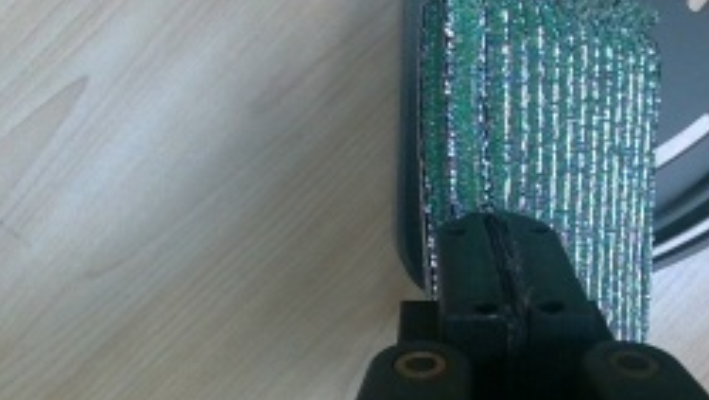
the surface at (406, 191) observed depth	246 mm.
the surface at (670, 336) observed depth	243 mm.
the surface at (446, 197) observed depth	131 mm.
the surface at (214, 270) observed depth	250 mm.
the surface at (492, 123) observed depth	135 mm.
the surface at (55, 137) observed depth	252 mm.
